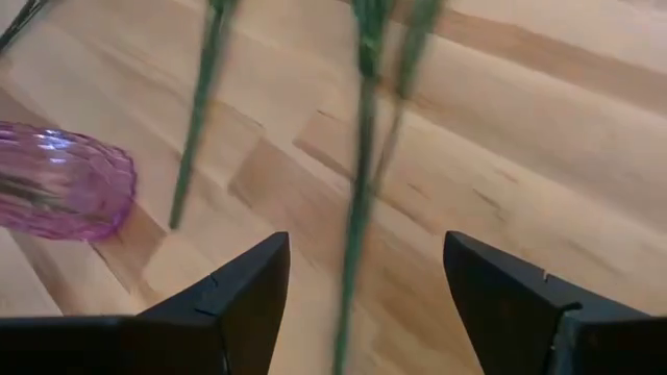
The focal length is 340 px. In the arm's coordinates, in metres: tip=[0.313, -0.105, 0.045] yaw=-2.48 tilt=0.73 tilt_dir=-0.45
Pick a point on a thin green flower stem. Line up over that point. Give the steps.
Thin green flower stem: at (359, 225)
Going straight down, the gripper lands at: (404, 259)
Error right in the image ~ -0.022 m
Error up in the image ~ 0.017 m
Image right, in the arm's axes = (cos(yaw), sin(yaw)) = (cos(-2.48), sin(-2.48)) = (-0.789, -0.614)
Image up, in the arm's axes = (-sin(yaw), cos(yaw)) = (0.614, -0.789)
Move = error right * image right + error up * image up = -0.022 * (-0.789, -0.614) + 0.017 * (0.614, -0.789) = (0.028, 0.000) m
Goal = tip + move = (0.313, -0.105) + (0.028, 0.000) = (0.341, -0.105) m
Length of the move = sqrt(0.028**2 + 0.000**2) = 0.028 m
Lined up to begin with (within 0.02 m)? 0.028 >= 0.02, so no
